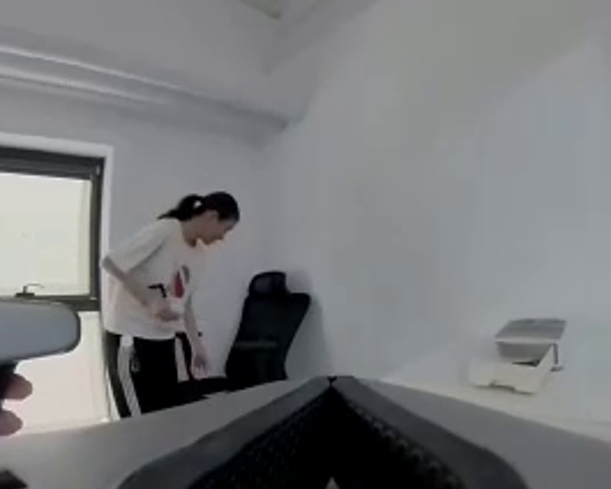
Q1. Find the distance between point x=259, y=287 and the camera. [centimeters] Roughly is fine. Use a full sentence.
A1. The camera sees point x=259, y=287 at a depth of 213 centimeters.

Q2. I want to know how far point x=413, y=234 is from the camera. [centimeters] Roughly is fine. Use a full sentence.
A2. Relative to the camera, point x=413, y=234 sits at a depth of 153 centimeters.

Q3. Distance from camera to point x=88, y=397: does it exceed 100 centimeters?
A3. yes

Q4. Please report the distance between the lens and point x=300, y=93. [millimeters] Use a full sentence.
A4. The camera sees point x=300, y=93 at a depth of 2105 millimeters.

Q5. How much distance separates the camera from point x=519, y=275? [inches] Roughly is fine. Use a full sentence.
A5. In this image, the depth of point x=519, y=275 is roughly 46 inches.

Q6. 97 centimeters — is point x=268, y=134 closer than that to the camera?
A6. no

